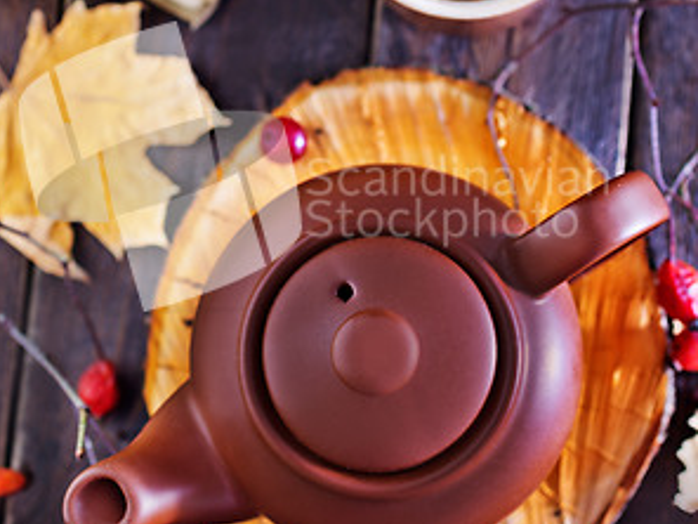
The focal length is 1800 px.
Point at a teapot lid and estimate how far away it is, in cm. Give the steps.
Position in the image: (378, 352)
Edge pixels: (307, 449), (449, 258)
Apparent span = sqrt((449 - 307)**2 + (449 - 258)**2) = 238 px
True span ~ 6.6 cm
Distance from the camera = focal length * true span / apparent span = 1800 * 6.6 / 238 = 49.9 cm
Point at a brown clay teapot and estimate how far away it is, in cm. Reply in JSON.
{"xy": [376, 369], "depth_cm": 49.1}
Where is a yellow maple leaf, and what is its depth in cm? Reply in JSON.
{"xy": [74, 140], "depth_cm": 63.6}
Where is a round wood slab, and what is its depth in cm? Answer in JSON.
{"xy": [604, 324], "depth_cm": 59.4}
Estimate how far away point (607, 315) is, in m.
0.59
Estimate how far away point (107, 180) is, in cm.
64.0
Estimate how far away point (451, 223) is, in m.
0.53
